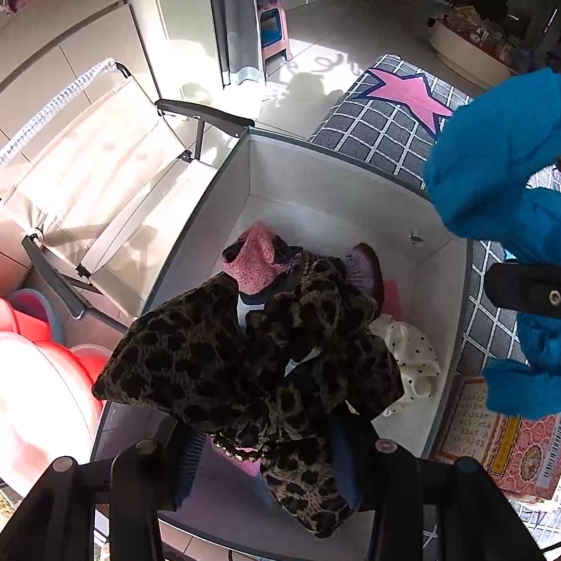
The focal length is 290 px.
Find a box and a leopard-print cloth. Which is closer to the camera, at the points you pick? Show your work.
Box: pixel (484, 429), depth ≈ 14.1 cm
Leopard-print cloth: pixel (186, 359), depth ≈ 8.2 cm
Comparison: 8.2 < 14.1
Answer: leopard-print cloth
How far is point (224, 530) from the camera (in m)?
0.151
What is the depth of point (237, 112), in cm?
102.8
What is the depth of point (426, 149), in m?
0.316
